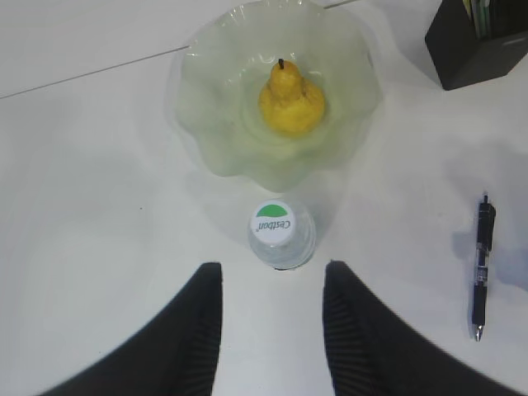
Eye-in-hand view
**For an observer way out past the bottle cap seen at x=274, y=218 and the yellow pear seen at x=290, y=99, facing the camera, which would be the background object, the yellow pear seen at x=290, y=99 or the bottle cap seen at x=274, y=218?**
The bottle cap.

**Where should a robot be, left or right of the black pen holder seen at x=466, y=59, to push it away from the side edge of the picture it's nearest?**
Right.

